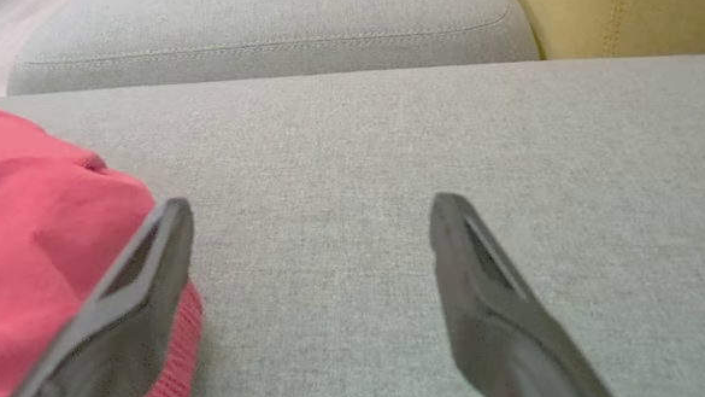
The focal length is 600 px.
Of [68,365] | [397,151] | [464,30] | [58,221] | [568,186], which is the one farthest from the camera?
[464,30]

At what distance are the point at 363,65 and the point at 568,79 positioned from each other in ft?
0.790

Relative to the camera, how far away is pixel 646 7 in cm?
47.8

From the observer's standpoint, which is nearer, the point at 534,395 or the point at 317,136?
the point at 534,395

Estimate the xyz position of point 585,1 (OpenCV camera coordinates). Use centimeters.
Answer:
(20.0, -16.9, 51.9)

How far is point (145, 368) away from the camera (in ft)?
0.270

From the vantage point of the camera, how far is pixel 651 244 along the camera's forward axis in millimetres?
223

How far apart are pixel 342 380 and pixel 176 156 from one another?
0.529ft

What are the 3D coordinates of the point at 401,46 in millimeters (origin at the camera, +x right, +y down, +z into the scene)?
(45, -141, 551)

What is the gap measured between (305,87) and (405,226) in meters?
0.171

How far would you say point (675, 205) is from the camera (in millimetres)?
241

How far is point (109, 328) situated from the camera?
0.076 m

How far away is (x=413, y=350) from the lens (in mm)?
191

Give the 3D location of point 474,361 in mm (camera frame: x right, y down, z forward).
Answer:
(17, 23, 86)

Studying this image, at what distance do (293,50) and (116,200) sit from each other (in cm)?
41.1

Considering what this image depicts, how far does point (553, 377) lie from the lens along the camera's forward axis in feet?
0.239

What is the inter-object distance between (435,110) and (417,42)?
24.9cm

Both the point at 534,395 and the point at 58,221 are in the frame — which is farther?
the point at 58,221

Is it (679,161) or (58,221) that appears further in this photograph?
(679,161)

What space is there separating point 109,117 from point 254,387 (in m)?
0.233

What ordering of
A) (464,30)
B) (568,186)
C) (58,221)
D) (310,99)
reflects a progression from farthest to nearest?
(464,30) → (310,99) → (568,186) → (58,221)

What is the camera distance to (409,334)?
0.196 m

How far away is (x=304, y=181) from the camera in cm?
26.7
